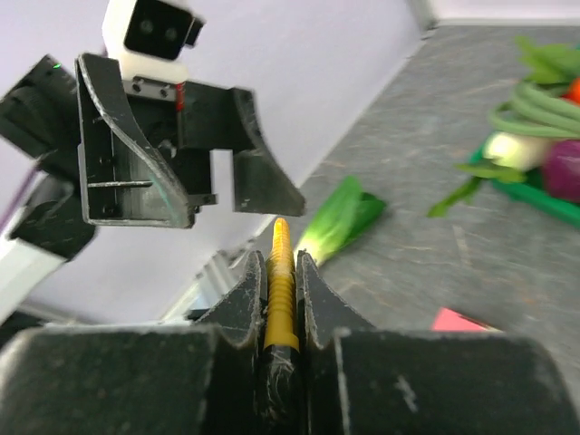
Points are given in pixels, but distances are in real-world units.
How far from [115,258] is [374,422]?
810 millimetres

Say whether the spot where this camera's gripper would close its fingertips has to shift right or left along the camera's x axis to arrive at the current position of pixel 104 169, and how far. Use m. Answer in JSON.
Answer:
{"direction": "left", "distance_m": 0.109}

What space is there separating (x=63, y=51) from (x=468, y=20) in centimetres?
74.8

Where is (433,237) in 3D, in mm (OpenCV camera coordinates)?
(213, 29, 518)

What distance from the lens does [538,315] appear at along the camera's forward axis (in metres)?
0.39

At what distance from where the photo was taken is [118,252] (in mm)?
745

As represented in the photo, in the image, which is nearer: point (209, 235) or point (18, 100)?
point (18, 100)

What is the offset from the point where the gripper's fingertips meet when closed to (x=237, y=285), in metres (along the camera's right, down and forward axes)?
(-0.013, 0.002, -0.043)

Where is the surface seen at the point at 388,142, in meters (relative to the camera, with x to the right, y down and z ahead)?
(0.191, -0.144, 0.675)

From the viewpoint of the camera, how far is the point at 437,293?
0.47m

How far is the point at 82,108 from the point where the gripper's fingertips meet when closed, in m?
0.15

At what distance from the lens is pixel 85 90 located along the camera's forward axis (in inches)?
8.12

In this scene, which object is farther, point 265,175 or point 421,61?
point 421,61

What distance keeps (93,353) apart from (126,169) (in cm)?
19.9

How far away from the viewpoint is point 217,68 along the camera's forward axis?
0.67 m

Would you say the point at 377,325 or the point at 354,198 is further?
the point at 354,198

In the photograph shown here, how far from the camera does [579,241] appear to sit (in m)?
0.40

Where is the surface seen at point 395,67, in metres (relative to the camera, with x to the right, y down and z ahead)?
(0.238, -0.334, 0.781)

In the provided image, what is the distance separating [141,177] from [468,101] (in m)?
0.59

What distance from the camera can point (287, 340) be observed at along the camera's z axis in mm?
86

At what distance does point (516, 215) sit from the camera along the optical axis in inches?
18.08

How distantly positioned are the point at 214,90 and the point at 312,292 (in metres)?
0.23

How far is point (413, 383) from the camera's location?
3.1 centimetres

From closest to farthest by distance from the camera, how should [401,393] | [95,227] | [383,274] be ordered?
[401,393], [95,227], [383,274]

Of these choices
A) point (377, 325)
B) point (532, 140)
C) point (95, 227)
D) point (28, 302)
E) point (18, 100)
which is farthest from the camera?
point (28, 302)

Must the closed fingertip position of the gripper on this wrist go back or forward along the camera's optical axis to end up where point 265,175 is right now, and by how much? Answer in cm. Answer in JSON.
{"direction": "forward", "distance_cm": 11.4}
